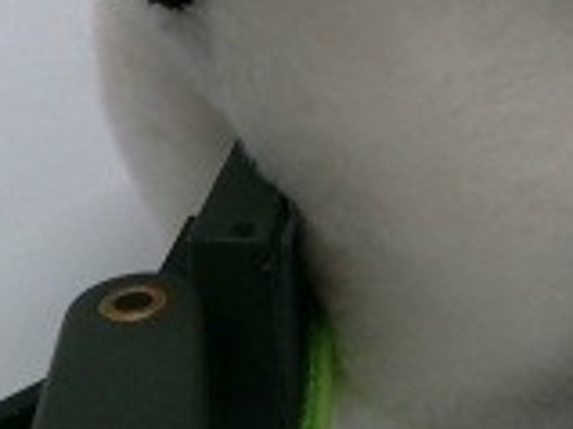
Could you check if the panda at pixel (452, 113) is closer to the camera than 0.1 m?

yes

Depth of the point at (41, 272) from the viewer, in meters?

0.183 m

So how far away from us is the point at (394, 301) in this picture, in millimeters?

88 mm

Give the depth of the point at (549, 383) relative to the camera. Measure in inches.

3.5 in

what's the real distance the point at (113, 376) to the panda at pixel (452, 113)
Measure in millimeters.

37 mm

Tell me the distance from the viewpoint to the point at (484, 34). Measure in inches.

2.7 in

